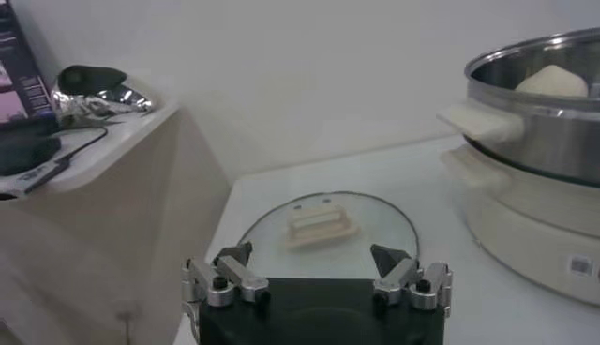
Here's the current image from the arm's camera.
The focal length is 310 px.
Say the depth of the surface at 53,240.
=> 85.8 centimetres.
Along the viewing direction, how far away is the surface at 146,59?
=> 63.6 centimetres.
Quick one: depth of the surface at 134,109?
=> 60.8 centimetres.
